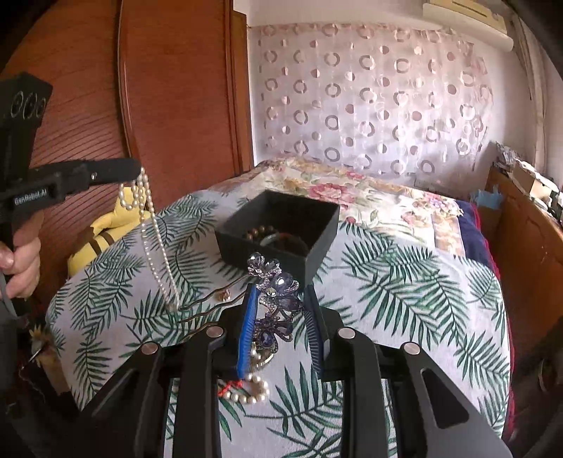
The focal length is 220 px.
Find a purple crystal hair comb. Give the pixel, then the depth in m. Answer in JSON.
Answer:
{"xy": [277, 292], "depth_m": 0.116}

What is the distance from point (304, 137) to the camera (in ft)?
6.619

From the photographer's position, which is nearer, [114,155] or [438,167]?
[114,155]

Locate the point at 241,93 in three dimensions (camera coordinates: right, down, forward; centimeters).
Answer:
(-40.5, -147.8, 183.8)

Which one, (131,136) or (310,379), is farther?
(131,136)

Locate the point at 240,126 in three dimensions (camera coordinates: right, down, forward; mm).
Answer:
(-268, -735, 1282)

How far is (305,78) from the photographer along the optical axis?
165.0cm

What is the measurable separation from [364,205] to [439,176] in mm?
1249

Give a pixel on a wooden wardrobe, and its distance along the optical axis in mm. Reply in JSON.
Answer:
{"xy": [176, 87], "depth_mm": 782}

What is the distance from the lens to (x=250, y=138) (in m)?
2.242

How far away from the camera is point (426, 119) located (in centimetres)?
134.5

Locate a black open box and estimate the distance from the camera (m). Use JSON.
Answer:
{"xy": [317, 225], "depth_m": 0.327}

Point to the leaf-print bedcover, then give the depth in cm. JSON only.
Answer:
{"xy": [405, 282], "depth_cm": 24.8}

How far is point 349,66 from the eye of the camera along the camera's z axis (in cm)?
140.2

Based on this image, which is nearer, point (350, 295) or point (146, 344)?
point (146, 344)

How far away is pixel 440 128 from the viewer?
51.85 inches

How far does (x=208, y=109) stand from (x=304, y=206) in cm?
107.0

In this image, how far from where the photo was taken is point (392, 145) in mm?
1651

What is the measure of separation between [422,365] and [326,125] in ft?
7.052

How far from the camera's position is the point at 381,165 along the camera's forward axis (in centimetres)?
180.3

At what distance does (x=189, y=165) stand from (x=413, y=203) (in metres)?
1.241
